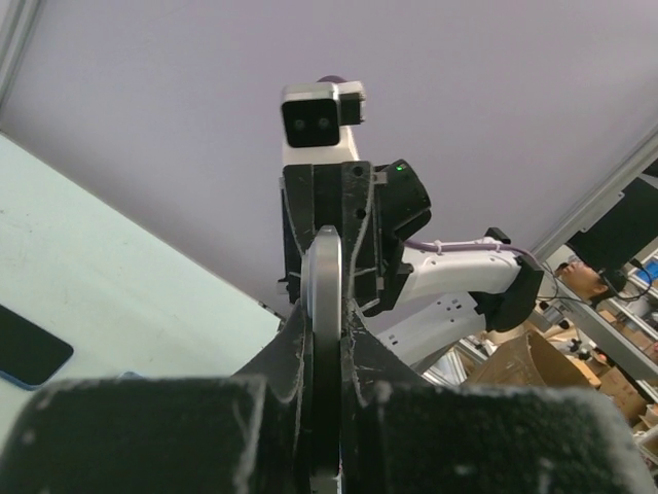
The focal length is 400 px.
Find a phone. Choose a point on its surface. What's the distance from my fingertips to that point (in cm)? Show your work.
Where the fingertips would meet: pixel (327, 298), depth ≈ 14.9 cm
Phone: pixel (33, 354), depth ≈ 45.0 cm
Ahead = object depth − fingertip depth = 45.0 − 14.9 = 30.1 cm
Right of the fingertips ≈ -33.6 cm
Down from the fingertips ≈ 10.0 cm
Total distance = √(ahead² + right² + down²) = √(30.1² + (-33.6)² + 10.0²) = 46.2 cm
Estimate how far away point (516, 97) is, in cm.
72.5
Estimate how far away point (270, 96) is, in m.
0.737
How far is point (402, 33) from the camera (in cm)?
68.9
